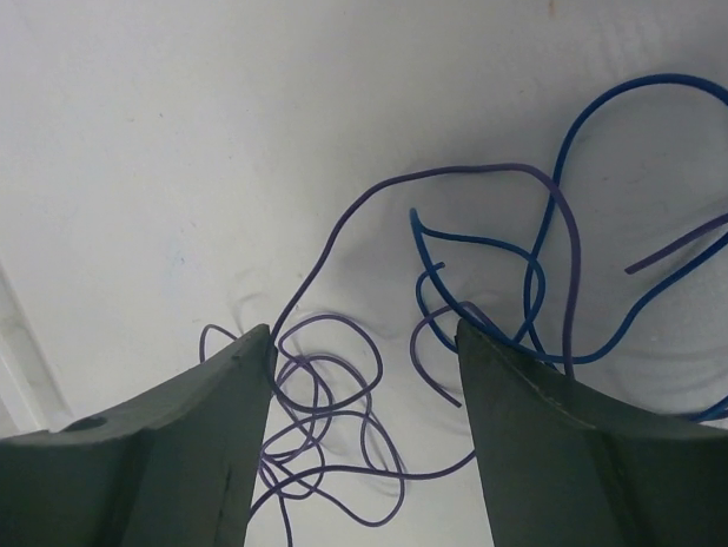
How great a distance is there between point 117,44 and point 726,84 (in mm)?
213

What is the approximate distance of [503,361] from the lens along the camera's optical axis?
0.10 m

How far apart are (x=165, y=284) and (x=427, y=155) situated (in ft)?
0.60

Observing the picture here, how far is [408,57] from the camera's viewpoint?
0.12 metres

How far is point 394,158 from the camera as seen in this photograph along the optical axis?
0.14m

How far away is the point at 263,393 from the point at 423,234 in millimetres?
67

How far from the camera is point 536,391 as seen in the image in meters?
0.09

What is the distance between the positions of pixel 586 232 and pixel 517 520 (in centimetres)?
6.8

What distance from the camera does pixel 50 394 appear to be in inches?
18.70

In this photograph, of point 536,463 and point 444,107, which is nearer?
point 536,463

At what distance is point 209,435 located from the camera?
89mm

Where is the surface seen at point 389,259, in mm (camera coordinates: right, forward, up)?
(9, 154, 5)

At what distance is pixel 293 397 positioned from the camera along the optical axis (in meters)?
0.22

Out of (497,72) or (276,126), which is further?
(276,126)

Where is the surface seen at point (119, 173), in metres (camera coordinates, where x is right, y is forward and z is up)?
(-0.125, 0.236, 0.051)

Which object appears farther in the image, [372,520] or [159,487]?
[372,520]

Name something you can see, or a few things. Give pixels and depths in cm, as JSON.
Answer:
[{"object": "bench", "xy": [169, 129], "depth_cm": 19.7}]

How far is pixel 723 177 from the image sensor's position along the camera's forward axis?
9.3 cm
